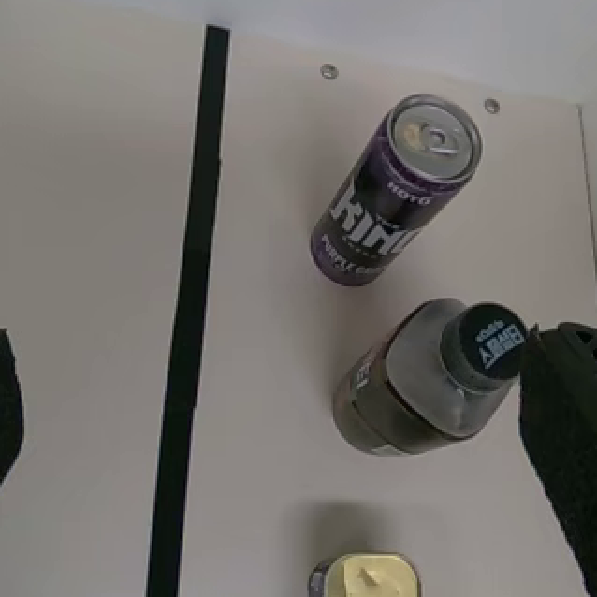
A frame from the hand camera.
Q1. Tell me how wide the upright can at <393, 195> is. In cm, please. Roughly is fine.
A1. 5 centimeters.

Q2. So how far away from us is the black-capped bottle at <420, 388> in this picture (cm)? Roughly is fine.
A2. 37 centimeters.

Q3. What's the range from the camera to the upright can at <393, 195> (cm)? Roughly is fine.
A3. 40 centimeters.

